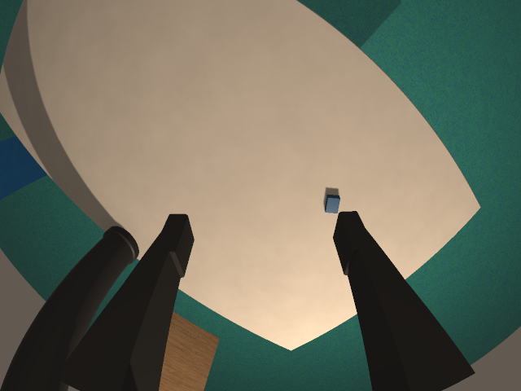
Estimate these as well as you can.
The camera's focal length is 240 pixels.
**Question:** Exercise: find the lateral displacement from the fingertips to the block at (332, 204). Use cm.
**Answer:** 10.6 cm to the right

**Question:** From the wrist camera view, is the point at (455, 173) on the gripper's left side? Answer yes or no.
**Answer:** no

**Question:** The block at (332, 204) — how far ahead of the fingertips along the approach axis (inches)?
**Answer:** around 7.3 in

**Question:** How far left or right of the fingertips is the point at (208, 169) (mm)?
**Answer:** 81 mm to the left

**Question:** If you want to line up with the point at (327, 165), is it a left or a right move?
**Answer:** right

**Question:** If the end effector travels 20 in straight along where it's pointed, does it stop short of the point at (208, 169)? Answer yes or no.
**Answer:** no

